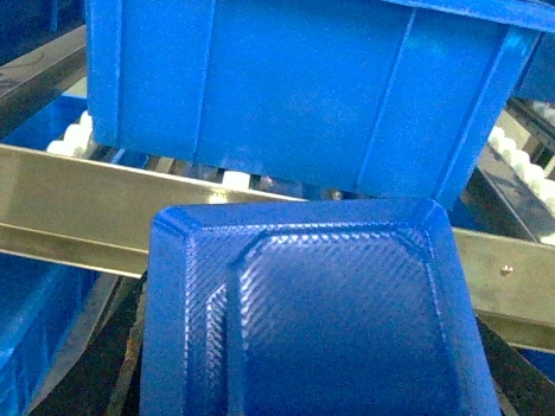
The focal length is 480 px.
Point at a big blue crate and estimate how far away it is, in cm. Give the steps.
Pixel: (310, 62)
Edge pixels: (88, 20), (506, 98)
Span in the image = √((506 - 88)² + (98 - 20)²) = 425 px
Physical span ≈ 30.7 cm
Depth = focal length × physical span / span in the image = 480 × 30.7 / 425 = 34.7 cm
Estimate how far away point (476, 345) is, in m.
0.065
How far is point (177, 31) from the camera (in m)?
0.341
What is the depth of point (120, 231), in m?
0.346
